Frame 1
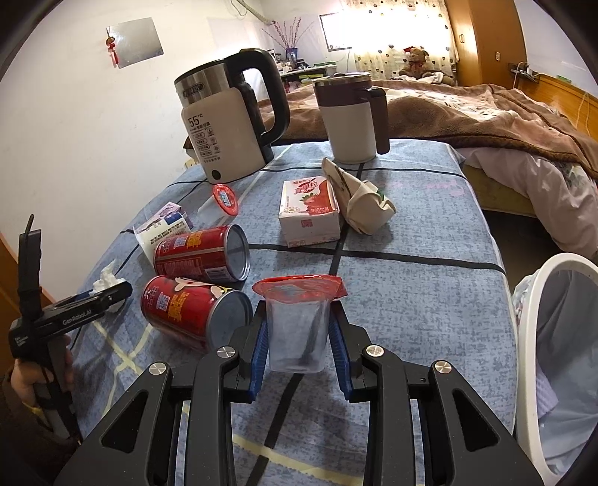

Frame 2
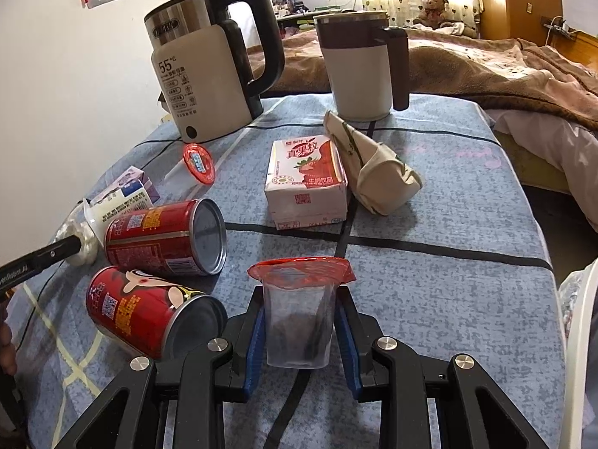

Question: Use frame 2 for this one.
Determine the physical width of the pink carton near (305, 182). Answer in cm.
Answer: I'd say 5.2cm.

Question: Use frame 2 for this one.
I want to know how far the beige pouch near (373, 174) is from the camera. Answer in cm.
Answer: 15.6cm or so.

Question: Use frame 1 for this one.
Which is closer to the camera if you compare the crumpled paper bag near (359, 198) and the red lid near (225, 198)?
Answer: Going with the crumpled paper bag.

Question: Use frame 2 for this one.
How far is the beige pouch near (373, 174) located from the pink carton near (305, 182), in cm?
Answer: 4.4cm

